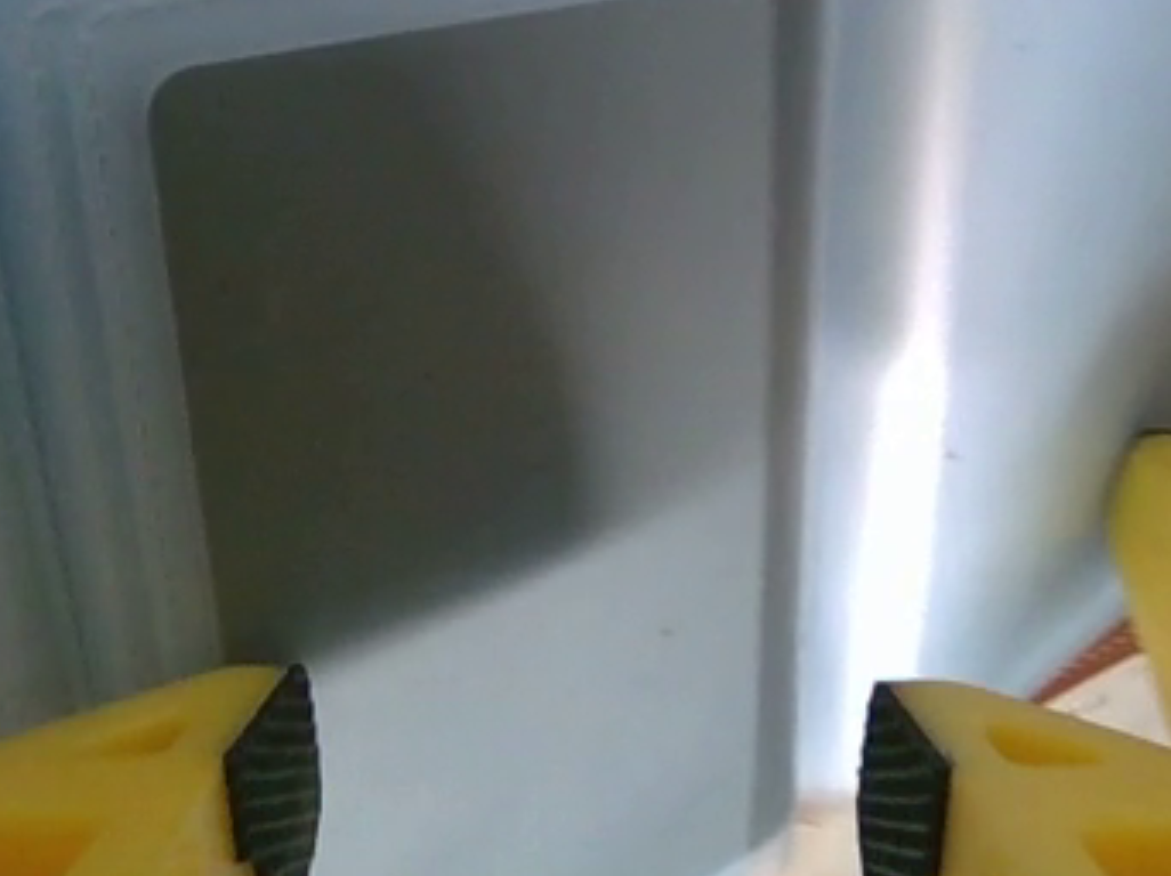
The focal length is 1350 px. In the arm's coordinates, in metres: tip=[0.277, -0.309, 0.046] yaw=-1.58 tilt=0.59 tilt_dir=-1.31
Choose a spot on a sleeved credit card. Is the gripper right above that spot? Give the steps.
Sleeved credit card: at (498, 412)
Going straight down, the gripper lands at: (488, 635)
Error right in the picture ≈ 0.001 m
Error up in the picture ≈ 0.019 m
Picture right, in the arm's axes = (cos(yaw), sin(yaw)) = (cos(-1.58), sin(-1.58)) = (-0.009, -1.000)
Picture up, in the arm's axes = (-sin(yaw), cos(yaw)) = (1.000, -0.009)
Move = error right × picture right + error up × picture up = 0.001 × (-0.009, -1.000) + 0.019 × (1.000, -0.009) = (0.019, -0.001) m
Target = tip + move = (0.277, -0.309) + (0.019, -0.001) = (0.296, -0.310) m
Length of the move = √(0.019² + (-0.001)²) = 0.019 m
Lined up (within 0.02 m)? 0.019 < 0.02, so yes
